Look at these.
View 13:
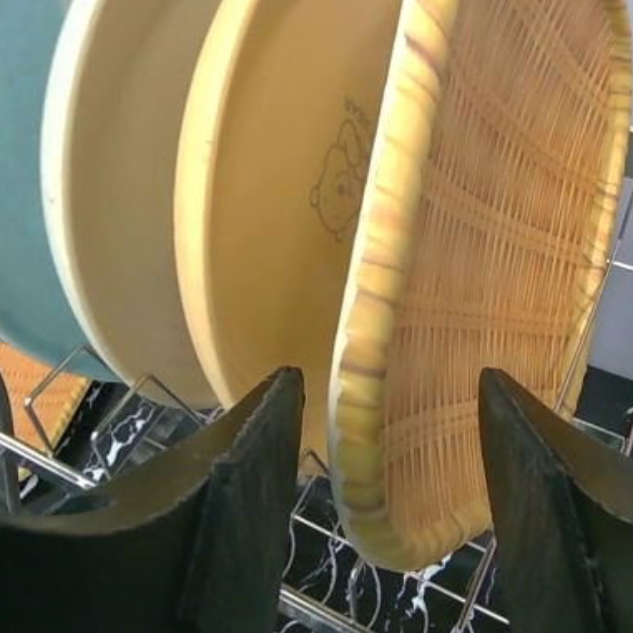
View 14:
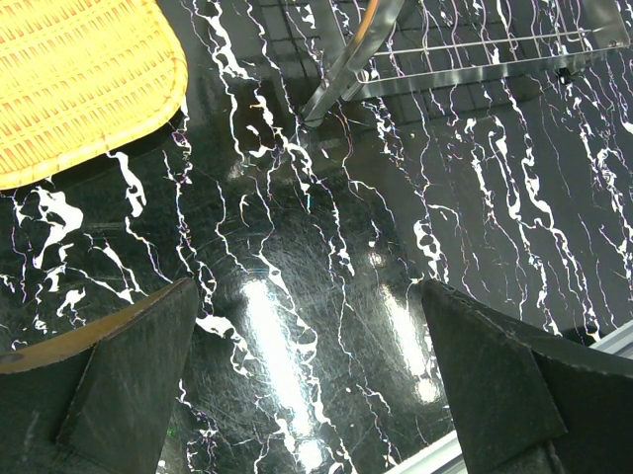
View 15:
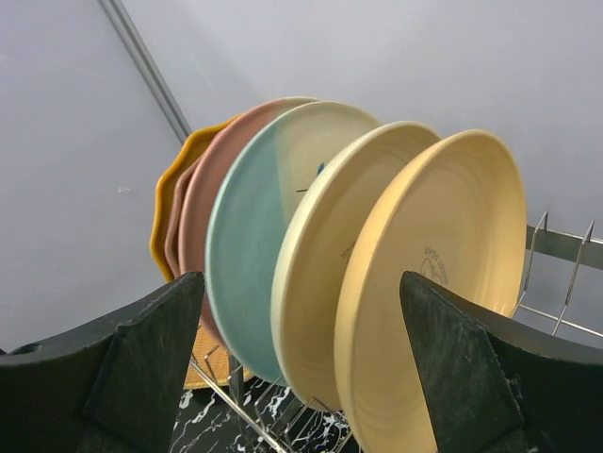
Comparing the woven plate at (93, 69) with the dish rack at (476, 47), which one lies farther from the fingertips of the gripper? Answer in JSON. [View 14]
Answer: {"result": "dish rack"}
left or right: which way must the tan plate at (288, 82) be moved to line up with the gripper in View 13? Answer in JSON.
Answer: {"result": "right"}
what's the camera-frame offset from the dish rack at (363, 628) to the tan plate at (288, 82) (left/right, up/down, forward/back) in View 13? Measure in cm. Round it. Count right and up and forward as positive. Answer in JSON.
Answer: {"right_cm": -2, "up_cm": 15, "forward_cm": 1}
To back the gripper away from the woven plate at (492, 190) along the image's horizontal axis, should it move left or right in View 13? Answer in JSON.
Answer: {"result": "left"}
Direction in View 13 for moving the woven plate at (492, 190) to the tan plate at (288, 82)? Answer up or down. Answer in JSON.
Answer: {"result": "up"}
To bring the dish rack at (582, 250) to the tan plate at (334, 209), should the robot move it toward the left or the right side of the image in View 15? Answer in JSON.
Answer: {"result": "left"}
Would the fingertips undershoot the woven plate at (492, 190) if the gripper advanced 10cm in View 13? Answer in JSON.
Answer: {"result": false}
